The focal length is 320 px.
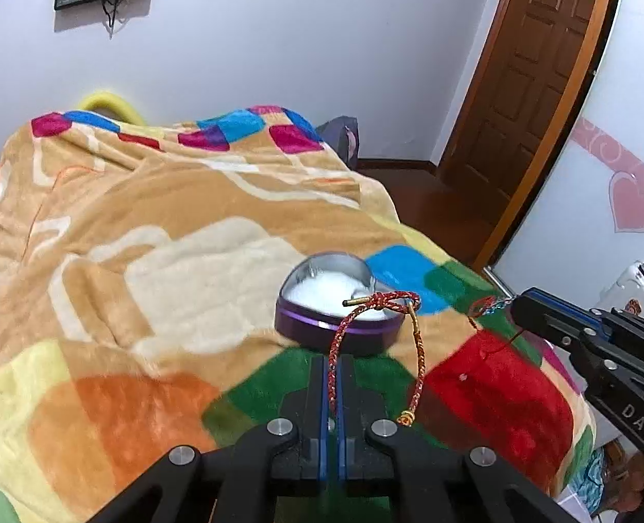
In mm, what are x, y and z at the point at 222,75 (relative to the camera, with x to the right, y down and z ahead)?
(-439, -820, 1170)

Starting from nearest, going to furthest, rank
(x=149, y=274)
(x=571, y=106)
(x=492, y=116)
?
(x=149, y=274)
(x=571, y=106)
(x=492, y=116)

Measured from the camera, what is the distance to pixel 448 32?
1423mm

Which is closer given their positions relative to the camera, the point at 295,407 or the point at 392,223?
the point at 295,407

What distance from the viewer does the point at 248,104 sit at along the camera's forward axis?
1328 mm

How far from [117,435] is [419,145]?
2.241m

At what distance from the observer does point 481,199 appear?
1822 millimetres

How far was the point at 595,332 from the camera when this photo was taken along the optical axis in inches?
4.24

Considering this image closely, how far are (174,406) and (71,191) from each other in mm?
404

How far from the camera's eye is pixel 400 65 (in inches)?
59.05

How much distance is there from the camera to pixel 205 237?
1.017ft

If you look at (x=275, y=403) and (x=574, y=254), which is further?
(x=574, y=254)

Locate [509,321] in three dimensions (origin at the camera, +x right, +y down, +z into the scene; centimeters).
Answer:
(21.4, 6.5, 31.1)

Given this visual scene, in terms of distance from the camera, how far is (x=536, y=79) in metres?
1.263

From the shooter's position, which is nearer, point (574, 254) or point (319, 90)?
point (574, 254)

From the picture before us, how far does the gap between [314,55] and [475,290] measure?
1.410 metres

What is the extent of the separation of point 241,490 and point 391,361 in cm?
19.7

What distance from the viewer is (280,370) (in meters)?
0.216

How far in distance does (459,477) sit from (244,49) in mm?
1498

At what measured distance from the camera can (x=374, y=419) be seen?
0.271 feet

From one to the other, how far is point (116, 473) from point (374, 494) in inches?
5.31

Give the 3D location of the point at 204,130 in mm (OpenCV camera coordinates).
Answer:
(-285, -322, 689)

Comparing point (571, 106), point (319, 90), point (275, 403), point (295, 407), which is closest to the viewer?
point (295, 407)
